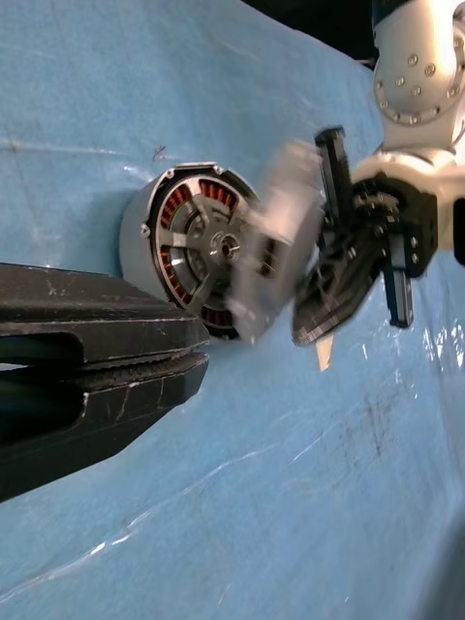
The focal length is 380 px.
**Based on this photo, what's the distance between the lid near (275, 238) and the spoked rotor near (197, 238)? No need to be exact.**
Approximately 0.04 metres

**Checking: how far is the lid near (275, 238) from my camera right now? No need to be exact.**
Approximately 0.16 metres

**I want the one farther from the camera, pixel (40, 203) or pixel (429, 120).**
Pixel (429, 120)

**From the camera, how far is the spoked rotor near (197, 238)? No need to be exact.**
Approximately 0.19 metres

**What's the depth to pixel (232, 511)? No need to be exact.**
Approximately 0.22 metres

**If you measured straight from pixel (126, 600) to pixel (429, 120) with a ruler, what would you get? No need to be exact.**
Approximately 0.29 metres

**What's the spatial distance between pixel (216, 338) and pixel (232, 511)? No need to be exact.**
Approximately 0.11 metres

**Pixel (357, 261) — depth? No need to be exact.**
Approximately 0.18 metres

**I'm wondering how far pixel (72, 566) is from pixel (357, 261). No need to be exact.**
Approximately 0.18 metres

